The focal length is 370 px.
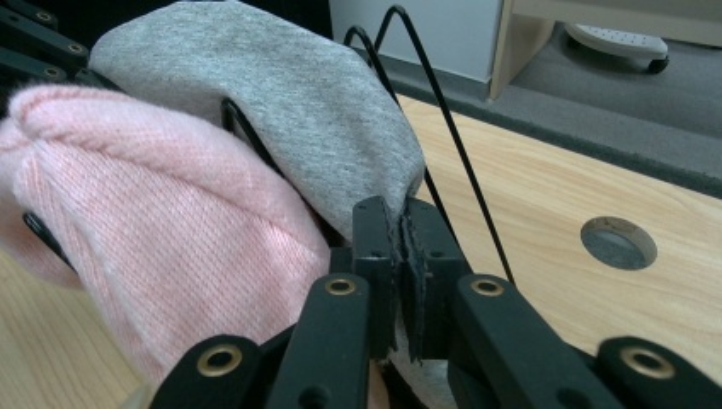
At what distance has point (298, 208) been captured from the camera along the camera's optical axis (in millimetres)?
101

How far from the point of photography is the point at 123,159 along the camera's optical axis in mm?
93

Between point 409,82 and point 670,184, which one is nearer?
point 670,184

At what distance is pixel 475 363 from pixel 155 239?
0.08m

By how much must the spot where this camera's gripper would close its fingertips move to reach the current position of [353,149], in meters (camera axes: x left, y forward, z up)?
(0.011, 0.001, 0.023)

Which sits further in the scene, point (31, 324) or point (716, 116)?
point (716, 116)

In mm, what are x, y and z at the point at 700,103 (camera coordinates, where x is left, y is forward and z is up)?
(-1169, 1263, 347)

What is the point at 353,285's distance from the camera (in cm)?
7.1

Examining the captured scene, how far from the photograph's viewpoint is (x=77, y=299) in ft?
0.96

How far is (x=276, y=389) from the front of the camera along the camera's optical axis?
0.155 feet

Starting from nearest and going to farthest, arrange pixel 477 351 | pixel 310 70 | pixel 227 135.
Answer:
1. pixel 477 351
2. pixel 227 135
3. pixel 310 70

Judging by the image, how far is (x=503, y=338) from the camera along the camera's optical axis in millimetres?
56

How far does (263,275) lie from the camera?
0.342 feet

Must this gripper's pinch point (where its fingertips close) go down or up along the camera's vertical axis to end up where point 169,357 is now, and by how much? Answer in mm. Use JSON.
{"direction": "down", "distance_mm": 32}

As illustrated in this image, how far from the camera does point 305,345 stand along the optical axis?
5.5 cm

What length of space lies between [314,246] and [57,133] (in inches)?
2.70

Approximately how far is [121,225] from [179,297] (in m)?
0.02

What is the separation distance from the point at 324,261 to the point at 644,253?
11.03 inches

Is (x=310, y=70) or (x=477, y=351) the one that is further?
(x=310, y=70)

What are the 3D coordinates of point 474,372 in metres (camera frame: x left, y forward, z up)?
(-0.021, 0.066, -0.030)

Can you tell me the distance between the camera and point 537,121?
4.257ft

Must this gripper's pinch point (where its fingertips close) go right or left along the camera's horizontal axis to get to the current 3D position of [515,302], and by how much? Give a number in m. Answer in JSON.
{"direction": "right", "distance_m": 0.018}

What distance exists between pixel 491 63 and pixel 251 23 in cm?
137.6

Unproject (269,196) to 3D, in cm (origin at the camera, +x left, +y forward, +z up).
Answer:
(2.7, 10.9, 0.2)

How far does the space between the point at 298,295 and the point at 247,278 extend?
0.073ft

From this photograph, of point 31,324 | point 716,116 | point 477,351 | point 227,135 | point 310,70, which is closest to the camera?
point 477,351

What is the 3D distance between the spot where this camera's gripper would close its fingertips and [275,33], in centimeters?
7.3
